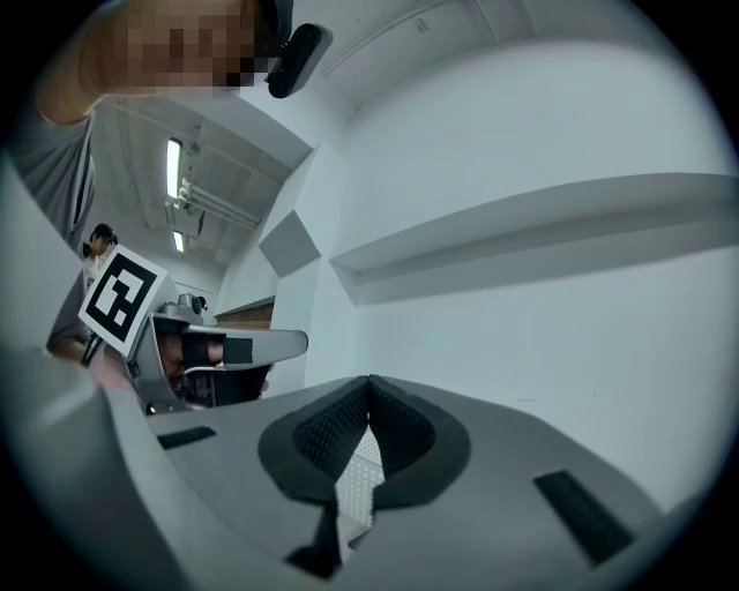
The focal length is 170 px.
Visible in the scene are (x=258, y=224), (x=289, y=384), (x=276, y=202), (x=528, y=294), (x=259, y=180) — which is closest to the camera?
(x=528, y=294)

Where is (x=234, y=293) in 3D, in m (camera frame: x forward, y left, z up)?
(2.066, 1.831, 0.019)

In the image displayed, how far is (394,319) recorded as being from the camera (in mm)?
575

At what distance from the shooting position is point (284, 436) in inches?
1.94

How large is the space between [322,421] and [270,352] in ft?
0.302

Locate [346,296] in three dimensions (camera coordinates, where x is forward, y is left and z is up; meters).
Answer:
(0.687, 0.086, -0.004)

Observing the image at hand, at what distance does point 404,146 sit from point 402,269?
48.7 centimetres

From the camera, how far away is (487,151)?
1.074 feet

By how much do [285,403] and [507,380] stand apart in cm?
47.1

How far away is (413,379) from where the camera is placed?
1.562 feet

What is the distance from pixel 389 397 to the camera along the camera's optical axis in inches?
3.36

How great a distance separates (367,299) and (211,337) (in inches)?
22.80

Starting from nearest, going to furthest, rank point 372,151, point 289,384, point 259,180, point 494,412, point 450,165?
point 494,412 → point 450,165 → point 289,384 → point 372,151 → point 259,180

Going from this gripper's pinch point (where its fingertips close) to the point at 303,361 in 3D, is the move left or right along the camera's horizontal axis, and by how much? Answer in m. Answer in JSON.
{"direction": "left", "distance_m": 0.205}

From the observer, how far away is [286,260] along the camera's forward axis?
73.7cm

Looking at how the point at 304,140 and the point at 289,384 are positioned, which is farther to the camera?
the point at 304,140

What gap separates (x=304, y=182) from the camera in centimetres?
59.8

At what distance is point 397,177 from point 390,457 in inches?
26.02

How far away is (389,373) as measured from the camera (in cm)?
53.1

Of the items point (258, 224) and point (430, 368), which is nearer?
point (430, 368)

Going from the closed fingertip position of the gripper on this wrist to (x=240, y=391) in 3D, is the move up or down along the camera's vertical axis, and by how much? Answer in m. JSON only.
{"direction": "down", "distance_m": 0.041}

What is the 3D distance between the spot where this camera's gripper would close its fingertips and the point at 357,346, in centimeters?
55.6

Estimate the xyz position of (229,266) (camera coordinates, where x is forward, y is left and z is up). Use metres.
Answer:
(3.701, 3.503, 0.732)

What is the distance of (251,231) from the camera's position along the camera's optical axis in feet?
8.653

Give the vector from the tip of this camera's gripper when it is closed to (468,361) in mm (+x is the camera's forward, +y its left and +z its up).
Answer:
(291, -262, -118)

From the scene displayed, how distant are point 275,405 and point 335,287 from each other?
23.30 inches
